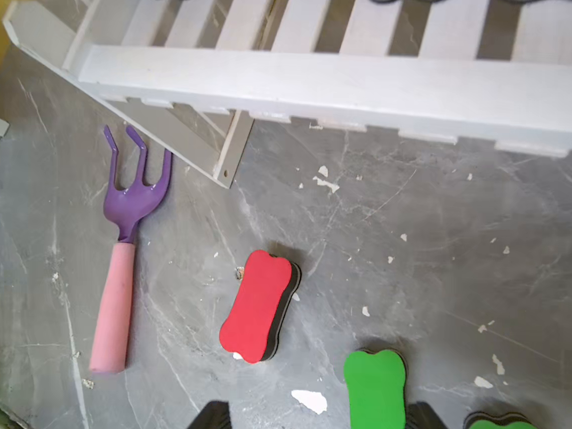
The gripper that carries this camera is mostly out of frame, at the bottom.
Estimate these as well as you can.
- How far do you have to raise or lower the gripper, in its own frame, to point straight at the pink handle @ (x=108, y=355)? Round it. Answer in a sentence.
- The up/down move of the end effector in its own frame that lines it up with the pink handle @ (x=108, y=355) is 12 centimeters down.
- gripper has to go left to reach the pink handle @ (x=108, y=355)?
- Yep.
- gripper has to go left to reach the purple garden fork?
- Yep.
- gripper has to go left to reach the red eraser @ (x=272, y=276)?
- Yep.
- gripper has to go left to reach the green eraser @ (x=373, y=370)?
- Nope.
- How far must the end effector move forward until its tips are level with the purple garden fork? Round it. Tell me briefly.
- Looks like 23 centimeters.
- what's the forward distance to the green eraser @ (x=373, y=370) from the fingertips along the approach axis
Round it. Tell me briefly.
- 9 centimeters forward.
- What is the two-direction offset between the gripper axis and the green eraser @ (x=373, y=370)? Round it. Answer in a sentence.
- It's 4 centimeters right and 8 centimeters down in the gripper's frame.
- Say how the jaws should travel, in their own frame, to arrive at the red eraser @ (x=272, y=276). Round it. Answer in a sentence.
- In the end effector's frame, the offset from the fingertips to the red eraser @ (x=272, y=276) is 3 centimeters left, 5 centimeters down and 14 centimeters forward.
